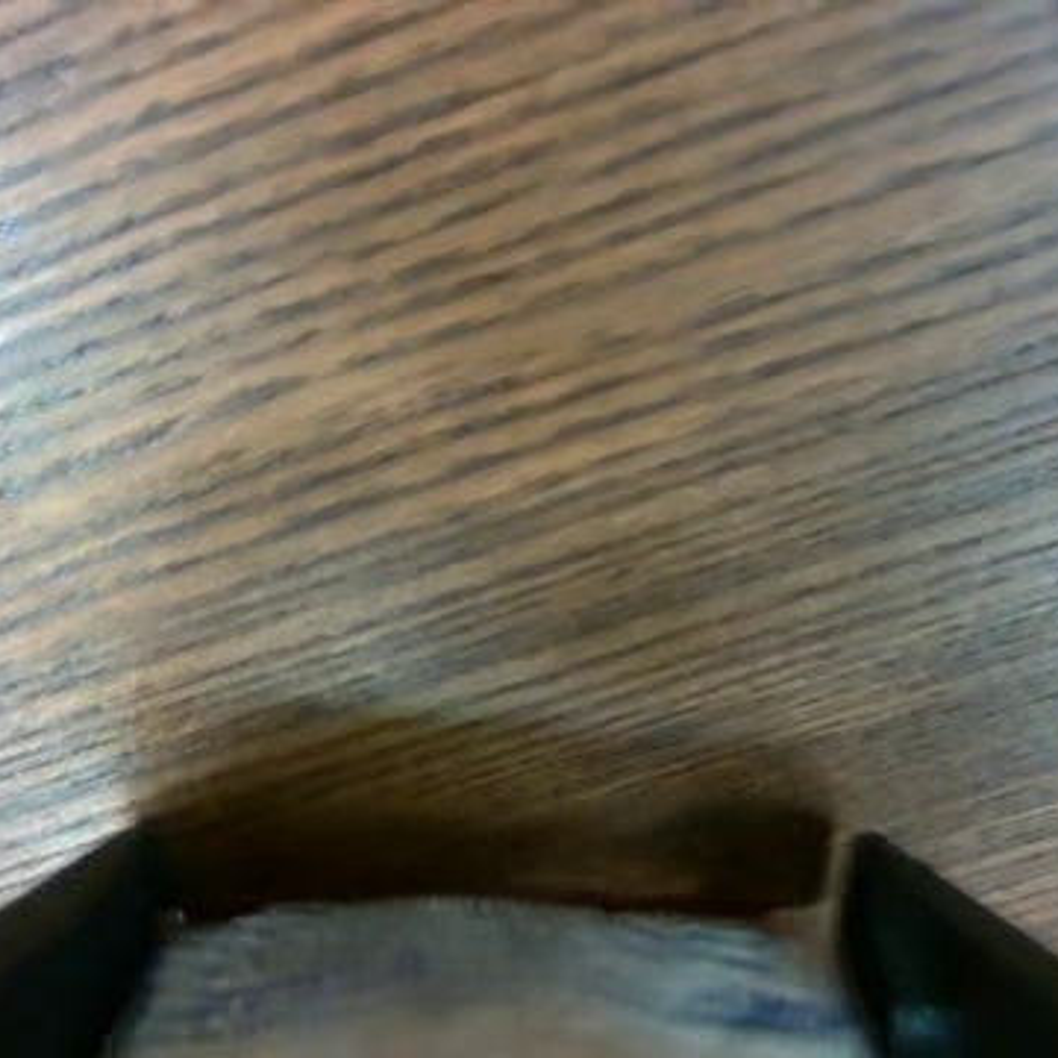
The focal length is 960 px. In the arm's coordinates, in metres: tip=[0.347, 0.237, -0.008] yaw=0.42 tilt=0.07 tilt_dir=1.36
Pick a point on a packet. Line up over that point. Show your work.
Packet: pixel (498, 985)
Going straight down, the gripper lands at: (500, 875)
Error right in the image ≈ -0.001 m
Error up in the image ≈ -0.004 m
Image right, in the arm's axes = (cos(yaw), sin(yaw)) = (cos(0.42), sin(0.42)) = (0.913, 0.408)
Image up, in the arm's axes = (-sin(yaw), cos(yaw)) = (-0.408, 0.913)
Move = error right × image right + error up × image up = -0.001 × (0.913, 0.408) + (-0.004) × (-0.408, 0.913) = (0.001, -0.004) m
Goal = tip + move = (0.347, 0.237) + (0.001, -0.004) = (0.348, 0.233) m
Length of the move = √(0.001² + (-0.004)²) = 0.004 m
Lined up already (within 0.02 m)? 0.004 < 0.02, so yes
